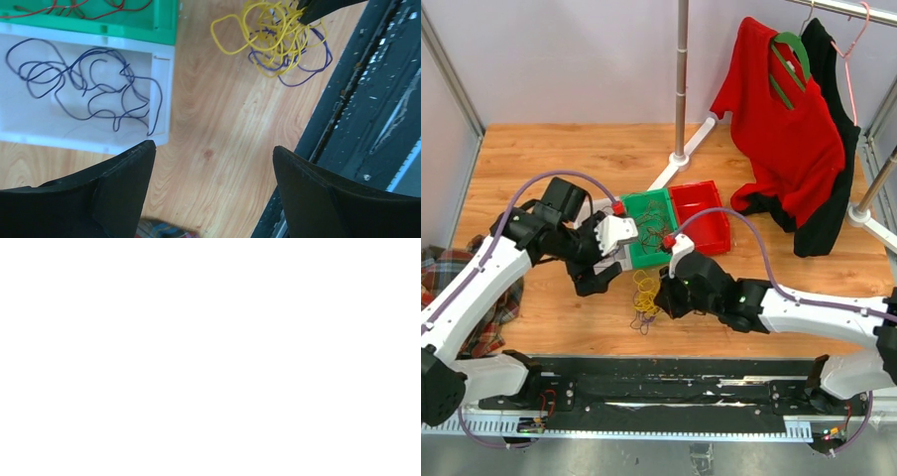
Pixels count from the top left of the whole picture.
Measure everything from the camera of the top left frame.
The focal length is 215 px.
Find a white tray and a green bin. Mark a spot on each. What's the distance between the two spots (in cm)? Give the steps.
White tray: at (160, 106), depth: about 25.4 cm
Green bin: at (166, 25), depth: about 23.1 cm
Difference in the image plane: about 8.7 cm
Depth difference = 25.4 - 23.1 = 2.3 cm
Distance = sqrt(difference in the image plane^2 + depth difference^2) = sqrt(8.7^2 + 2.3^2) = 9.0 cm
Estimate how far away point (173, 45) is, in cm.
24.3
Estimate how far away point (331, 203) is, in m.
0.074
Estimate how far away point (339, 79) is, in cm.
28.5
